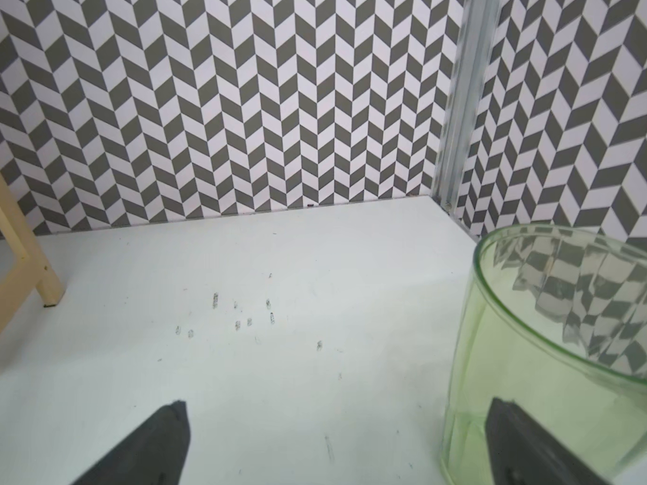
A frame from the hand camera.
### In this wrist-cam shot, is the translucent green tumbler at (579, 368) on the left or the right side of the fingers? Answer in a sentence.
From the hand's current position, the translucent green tumbler at (579, 368) is to the right.

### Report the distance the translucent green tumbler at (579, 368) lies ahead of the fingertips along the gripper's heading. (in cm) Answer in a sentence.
The translucent green tumbler at (579, 368) lies ahead of the gripper tips, along the gripper axis, by 0.8 cm.

